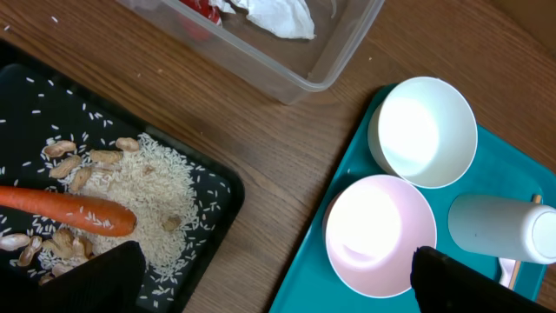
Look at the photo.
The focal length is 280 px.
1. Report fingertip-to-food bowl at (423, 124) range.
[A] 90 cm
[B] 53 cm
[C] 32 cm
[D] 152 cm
C
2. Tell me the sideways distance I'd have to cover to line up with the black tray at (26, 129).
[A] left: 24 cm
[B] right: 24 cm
A
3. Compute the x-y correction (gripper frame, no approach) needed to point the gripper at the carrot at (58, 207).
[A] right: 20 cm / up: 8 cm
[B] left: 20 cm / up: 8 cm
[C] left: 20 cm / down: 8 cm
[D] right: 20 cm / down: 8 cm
C
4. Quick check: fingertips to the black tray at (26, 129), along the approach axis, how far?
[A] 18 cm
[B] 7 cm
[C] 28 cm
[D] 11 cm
A
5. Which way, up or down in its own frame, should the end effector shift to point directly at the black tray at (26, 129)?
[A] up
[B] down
B
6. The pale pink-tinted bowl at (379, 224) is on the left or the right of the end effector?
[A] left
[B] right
B
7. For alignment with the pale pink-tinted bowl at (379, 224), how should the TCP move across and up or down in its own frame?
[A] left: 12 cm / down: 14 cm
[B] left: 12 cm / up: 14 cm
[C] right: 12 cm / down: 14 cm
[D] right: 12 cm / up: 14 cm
C
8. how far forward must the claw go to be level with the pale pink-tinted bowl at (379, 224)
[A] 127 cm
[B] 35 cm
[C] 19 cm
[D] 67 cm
C
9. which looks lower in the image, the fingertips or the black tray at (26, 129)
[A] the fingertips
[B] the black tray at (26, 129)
A
